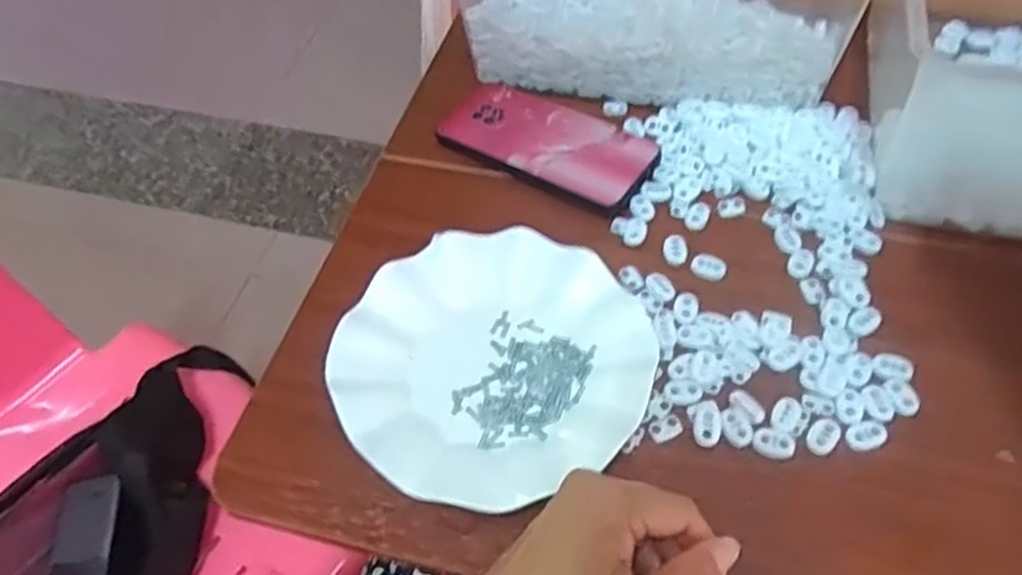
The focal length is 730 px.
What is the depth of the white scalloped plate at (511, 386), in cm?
44.3
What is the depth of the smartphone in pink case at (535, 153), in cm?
56.1
